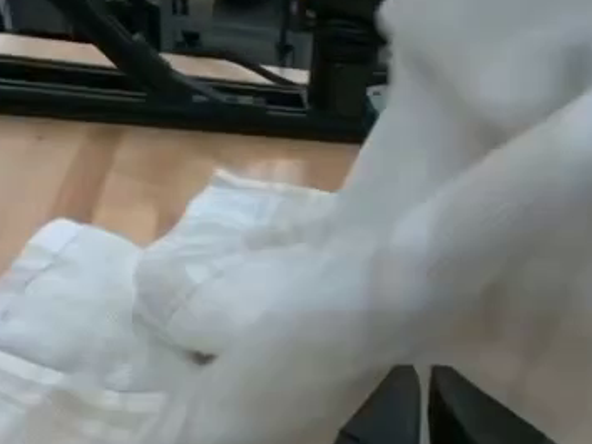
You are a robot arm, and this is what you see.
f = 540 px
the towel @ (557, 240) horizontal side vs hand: Right
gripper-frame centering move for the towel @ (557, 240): Right by 26 mm, up by 27 mm
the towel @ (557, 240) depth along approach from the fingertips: 11 mm
